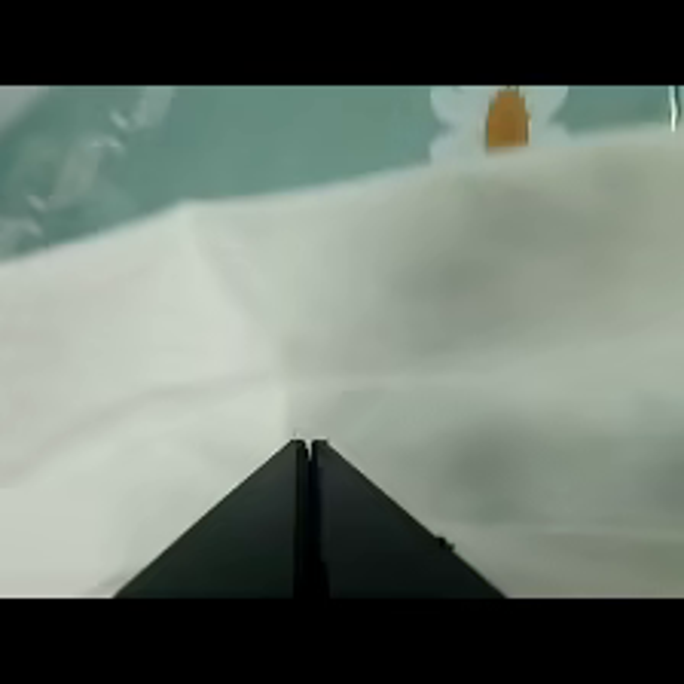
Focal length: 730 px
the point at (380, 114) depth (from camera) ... 11 inches
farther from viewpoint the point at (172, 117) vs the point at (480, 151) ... The point at (480, 151)
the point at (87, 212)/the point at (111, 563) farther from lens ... The point at (111, 563)
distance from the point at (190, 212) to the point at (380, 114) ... 4 inches
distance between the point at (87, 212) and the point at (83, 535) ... 4 inches
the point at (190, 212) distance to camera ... 9 inches
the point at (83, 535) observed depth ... 9 inches
